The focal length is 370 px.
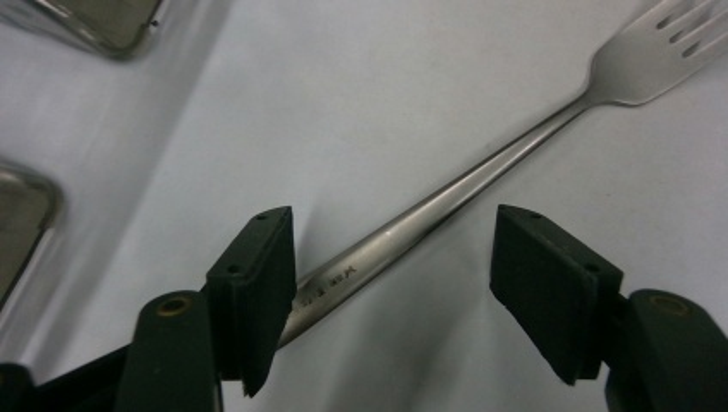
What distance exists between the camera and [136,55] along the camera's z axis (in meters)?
0.125

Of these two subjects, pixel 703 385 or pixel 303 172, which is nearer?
pixel 703 385

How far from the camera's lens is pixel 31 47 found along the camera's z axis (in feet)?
0.417

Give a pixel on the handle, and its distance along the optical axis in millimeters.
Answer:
[378,249], 112 millimeters

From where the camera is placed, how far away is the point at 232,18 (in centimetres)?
12.6

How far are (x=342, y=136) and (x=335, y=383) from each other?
7.5 cm

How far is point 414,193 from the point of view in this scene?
0.380ft

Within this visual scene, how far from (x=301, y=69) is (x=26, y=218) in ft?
0.307

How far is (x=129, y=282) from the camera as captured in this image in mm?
116

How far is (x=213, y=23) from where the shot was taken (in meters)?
0.126

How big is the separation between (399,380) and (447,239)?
0.144ft

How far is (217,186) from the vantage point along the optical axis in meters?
0.119

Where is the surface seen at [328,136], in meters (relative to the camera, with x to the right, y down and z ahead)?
(-0.011, -0.022, 0.119)

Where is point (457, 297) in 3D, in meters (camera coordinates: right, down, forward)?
(0.028, 0.027, 0.111)

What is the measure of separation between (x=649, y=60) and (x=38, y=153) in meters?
0.201

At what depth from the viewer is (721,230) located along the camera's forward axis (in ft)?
0.364
